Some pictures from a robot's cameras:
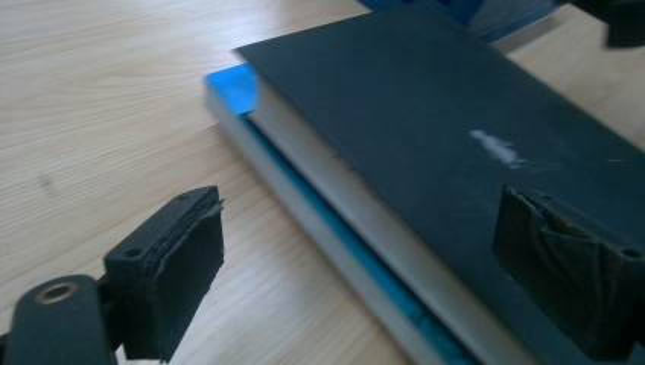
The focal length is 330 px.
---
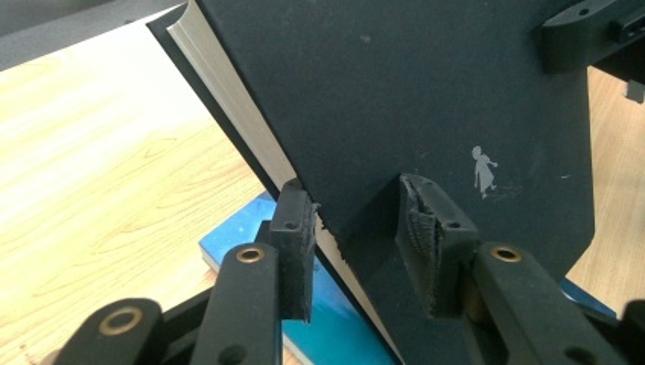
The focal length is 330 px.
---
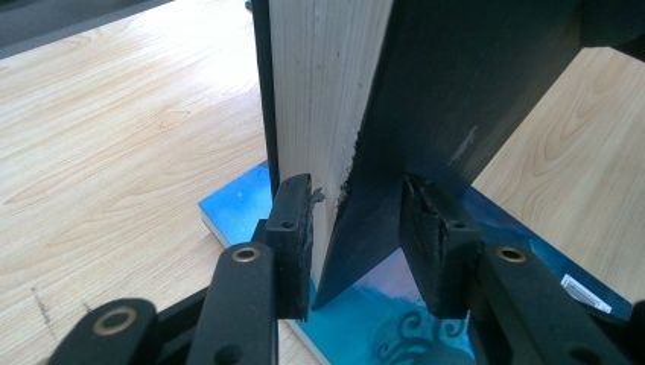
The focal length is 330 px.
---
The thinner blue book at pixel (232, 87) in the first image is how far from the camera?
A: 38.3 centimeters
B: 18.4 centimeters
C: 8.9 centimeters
B
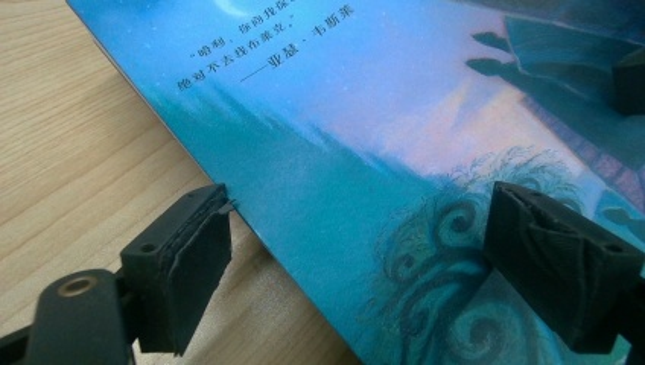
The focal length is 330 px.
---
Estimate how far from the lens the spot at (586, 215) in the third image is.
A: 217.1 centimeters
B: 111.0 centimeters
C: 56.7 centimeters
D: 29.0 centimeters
D
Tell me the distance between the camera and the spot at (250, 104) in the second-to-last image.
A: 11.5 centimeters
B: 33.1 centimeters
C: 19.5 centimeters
B
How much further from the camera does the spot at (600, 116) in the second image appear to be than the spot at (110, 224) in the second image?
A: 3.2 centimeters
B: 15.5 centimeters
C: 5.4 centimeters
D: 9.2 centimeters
B
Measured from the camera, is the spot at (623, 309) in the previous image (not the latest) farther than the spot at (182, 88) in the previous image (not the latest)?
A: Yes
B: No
B
